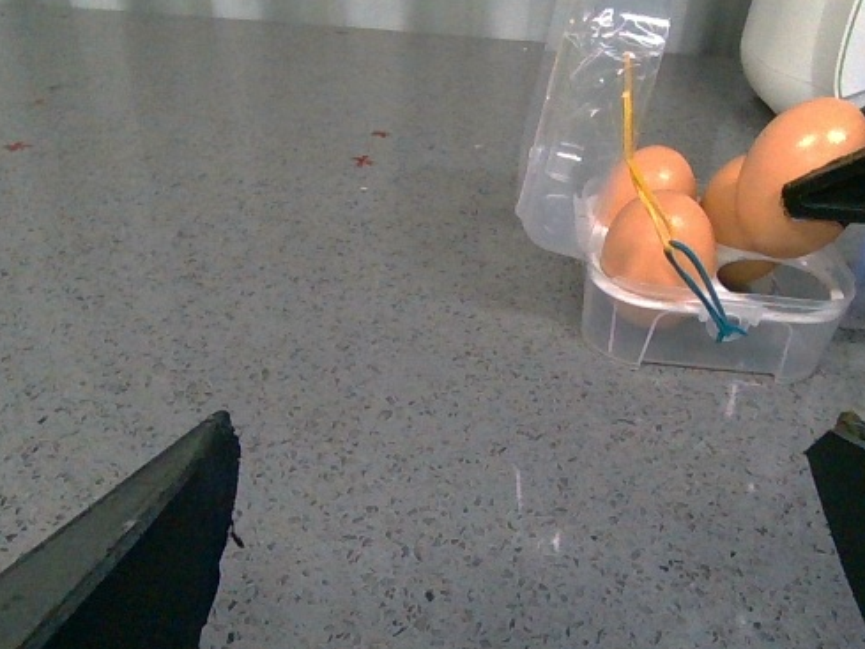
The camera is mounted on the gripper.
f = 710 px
Query: find the forward offset of the egg at column 823, row 129 from the fingertips along the approach axis
In cm, please. Leave out the unit.
Result: 14.0
Query: In which lateral direction, left or right, does the egg at column 823, row 129 sit relative to the gripper?
Result: right
Query: What is the vertical displacement of the egg at column 823, row 129 from the gripper axis in the gripper's frame, in cm?
Result: up by 0.2
